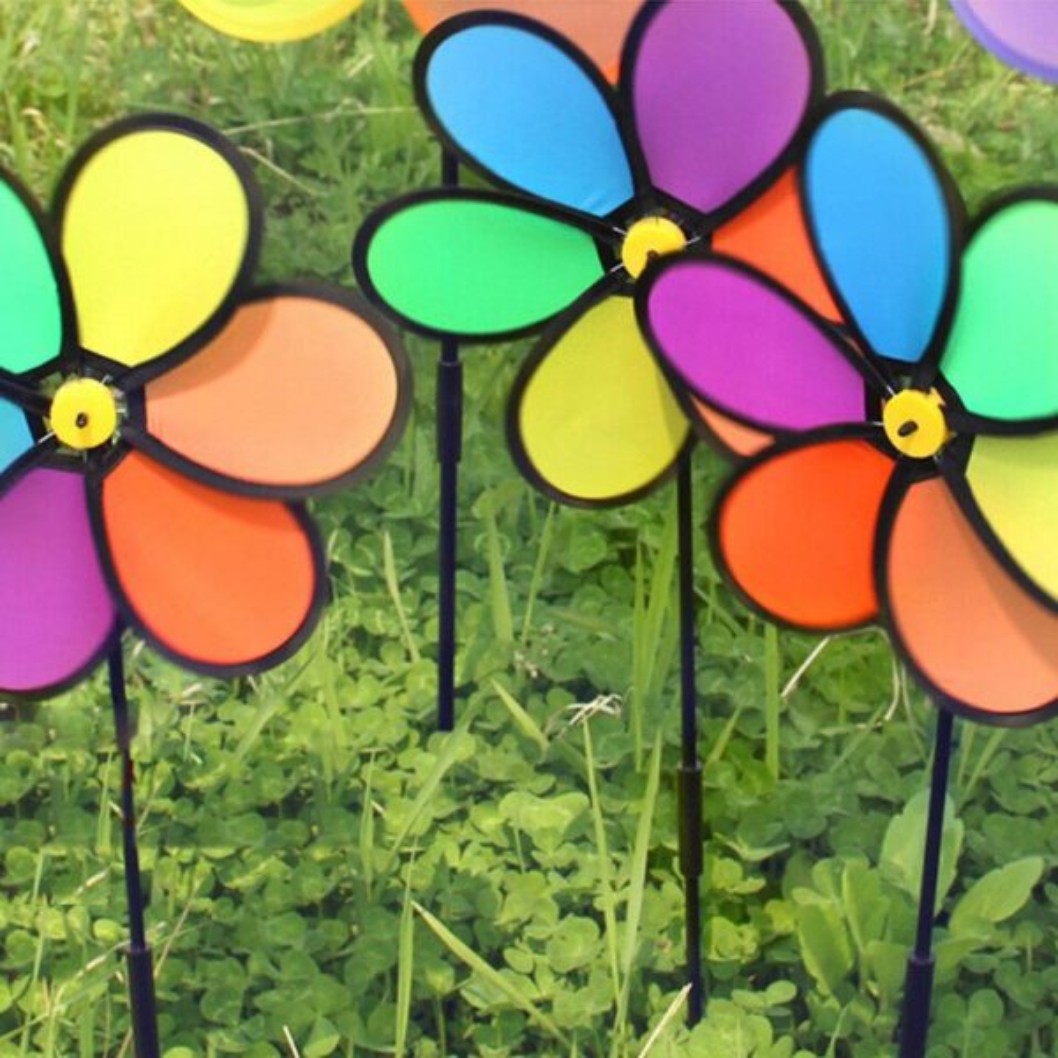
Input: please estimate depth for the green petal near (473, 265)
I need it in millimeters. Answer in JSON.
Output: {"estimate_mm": 1465}
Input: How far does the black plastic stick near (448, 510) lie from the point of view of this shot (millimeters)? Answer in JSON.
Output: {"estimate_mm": 1610}
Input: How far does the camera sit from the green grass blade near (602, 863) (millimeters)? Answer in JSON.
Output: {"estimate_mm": 1501}
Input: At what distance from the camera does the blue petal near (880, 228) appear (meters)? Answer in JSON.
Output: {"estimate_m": 1.318}
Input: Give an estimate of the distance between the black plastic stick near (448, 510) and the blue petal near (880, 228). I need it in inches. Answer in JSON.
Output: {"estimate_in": 14.7}
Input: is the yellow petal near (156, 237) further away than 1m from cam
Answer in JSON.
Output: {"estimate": true}
